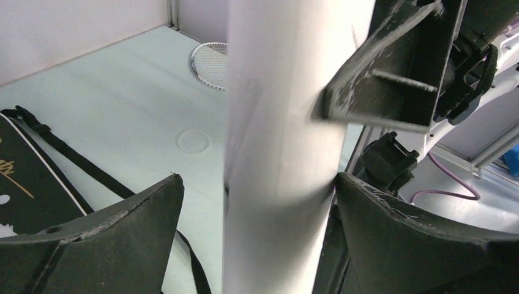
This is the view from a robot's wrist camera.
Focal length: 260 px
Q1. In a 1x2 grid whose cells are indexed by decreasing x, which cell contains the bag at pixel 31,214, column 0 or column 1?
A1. column 1

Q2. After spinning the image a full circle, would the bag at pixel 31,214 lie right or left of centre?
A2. left

